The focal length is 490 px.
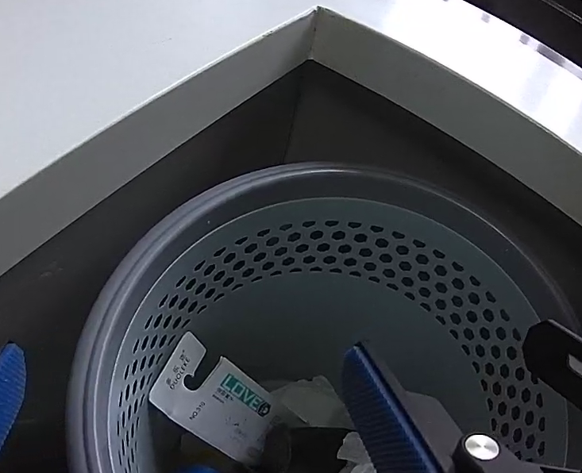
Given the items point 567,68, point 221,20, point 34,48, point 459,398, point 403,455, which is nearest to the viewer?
point 403,455

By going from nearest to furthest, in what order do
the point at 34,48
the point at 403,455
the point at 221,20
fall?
the point at 403,455 < the point at 34,48 < the point at 221,20

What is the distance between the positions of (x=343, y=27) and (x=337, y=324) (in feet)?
0.719

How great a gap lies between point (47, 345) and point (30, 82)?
134mm

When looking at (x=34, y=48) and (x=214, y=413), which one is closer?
(x=34, y=48)

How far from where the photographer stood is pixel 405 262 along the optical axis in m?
0.316

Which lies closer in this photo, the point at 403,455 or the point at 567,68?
the point at 403,455

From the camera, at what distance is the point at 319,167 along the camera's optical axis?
0.881 feet

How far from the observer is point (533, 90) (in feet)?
0.808

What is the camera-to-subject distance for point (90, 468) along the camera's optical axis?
156mm

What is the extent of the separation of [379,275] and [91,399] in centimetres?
21.4

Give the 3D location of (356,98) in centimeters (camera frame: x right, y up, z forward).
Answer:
(4.5, 8.9, 31.0)

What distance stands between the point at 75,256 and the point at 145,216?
1.75 inches

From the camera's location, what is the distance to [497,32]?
0.947 feet

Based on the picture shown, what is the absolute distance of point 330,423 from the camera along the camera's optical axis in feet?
1.403

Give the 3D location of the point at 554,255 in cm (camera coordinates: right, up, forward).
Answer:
(16.4, -1.3, 26.8)

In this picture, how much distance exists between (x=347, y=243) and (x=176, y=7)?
17.7 cm

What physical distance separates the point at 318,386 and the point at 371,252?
18.6 cm

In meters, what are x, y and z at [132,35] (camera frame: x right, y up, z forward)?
(-0.073, 0.098, 0.211)

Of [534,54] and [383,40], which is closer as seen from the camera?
[383,40]

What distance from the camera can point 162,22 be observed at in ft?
0.728

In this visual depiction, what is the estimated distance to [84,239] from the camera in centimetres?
20.2

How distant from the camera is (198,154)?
9.73 inches
